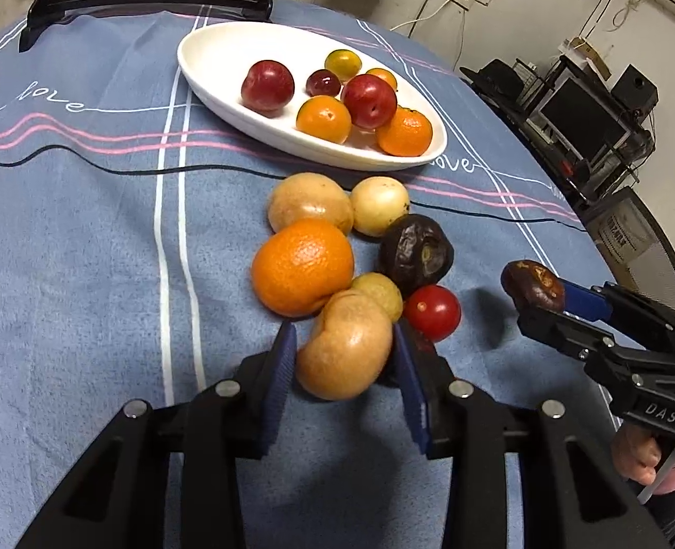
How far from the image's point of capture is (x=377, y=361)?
0.111 metres

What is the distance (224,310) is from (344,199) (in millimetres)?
83

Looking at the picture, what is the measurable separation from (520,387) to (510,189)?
0.236m

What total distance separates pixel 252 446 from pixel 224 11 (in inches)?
21.59

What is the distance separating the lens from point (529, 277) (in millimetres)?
143

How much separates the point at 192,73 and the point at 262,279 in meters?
0.151

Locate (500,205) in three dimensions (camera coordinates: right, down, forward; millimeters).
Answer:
(166, -68, 286)

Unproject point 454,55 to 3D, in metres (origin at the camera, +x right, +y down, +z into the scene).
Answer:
(0.514, -0.943, 1.073)

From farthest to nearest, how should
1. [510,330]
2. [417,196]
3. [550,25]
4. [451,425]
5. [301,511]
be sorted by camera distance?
1. [550,25]
2. [417,196]
3. [510,330]
4. [301,511]
5. [451,425]

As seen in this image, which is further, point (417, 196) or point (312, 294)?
point (417, 196)

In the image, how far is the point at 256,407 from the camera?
7.6 cm

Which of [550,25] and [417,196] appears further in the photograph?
[550,25]

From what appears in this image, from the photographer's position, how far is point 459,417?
0.072 m

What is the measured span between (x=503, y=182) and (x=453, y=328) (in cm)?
23.8

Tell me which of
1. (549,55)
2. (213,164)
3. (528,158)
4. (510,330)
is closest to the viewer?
(213,164)

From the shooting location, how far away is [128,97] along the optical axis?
0.174m

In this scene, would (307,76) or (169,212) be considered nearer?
(169,212)

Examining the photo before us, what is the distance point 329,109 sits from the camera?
18.5 cm

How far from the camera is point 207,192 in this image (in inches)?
6.35

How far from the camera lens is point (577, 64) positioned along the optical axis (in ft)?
2.817

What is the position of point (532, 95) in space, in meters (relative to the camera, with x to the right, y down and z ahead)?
(0.961, -0.858, 1.151)

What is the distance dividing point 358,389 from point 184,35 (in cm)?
39.4

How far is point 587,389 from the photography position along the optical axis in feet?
0.643
